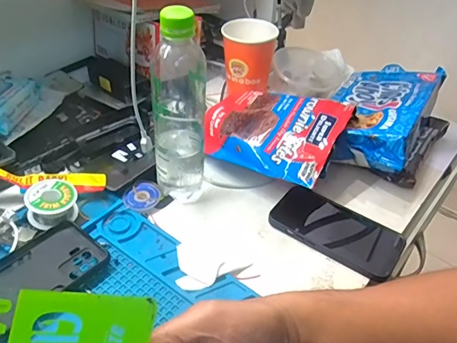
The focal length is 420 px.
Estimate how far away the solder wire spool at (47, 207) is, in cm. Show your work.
Endpoints: (23, 199), (77, 199)
Physical span ≈ 6.0 cm
Apparent span = 77 - 23 = 54 px
Depth = focal length * physical span / apparent span = 420 * 6.0 / 54 = 46.7 cm
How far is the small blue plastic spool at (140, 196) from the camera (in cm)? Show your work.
Endpoints: (129, 208), (156, 184)
Physical span ≈ 4.5 cm
Apparent span = sqrt((156 - 129)^2 + (208 - 184)^2) = 36 px
Depth = focal length * physical span / apparent span = 420 * 4.5 / 36 = 52.5 cm
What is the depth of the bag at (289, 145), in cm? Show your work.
Endpoints: (207, 110), (333, 147)
Physical span ≈ 17.8 cm
Apparent span = sqrt((333 - 207)^2 + (147 - 110)^2) = 131 px
Depth = focal length * physical span / apparent span = 420 * 17.8 / 131 = 57.1 cm
